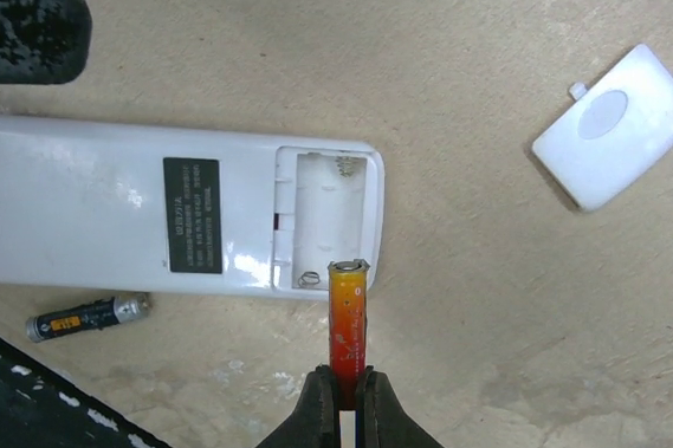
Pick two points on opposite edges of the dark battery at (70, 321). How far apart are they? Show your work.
Actual size ≈ 4.4 cm
Edge pixels: (26, 333), (148, 302)
Apparent size = √((148 - 26)² + (333 - 302)²) = 126 px
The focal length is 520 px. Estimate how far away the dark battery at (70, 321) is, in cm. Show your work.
Depth = focal length × actual size / apparent size = 520 × 4.4 / 126 = 18.2 cm
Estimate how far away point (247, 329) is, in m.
0.195
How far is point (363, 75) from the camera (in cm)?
16.8
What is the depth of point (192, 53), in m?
0.163
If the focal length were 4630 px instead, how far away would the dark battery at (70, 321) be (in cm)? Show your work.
Depth = focal length × actual size / apparent size = 4630 × 4.4 / 126 = 161.7 cm
